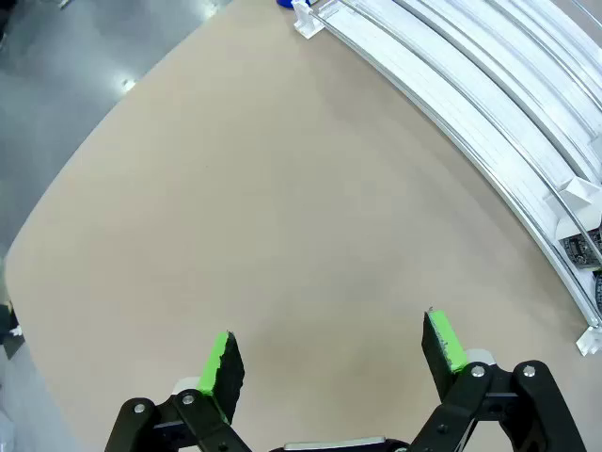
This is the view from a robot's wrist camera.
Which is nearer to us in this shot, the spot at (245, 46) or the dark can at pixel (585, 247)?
The dark can at pixel (585, 247).

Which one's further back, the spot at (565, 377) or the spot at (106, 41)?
The spot at (106, 41).

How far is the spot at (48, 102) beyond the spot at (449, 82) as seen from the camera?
135.6 centimetres.

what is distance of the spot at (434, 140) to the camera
23.9 centimetres.

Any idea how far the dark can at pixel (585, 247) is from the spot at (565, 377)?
11.1 centimetres.

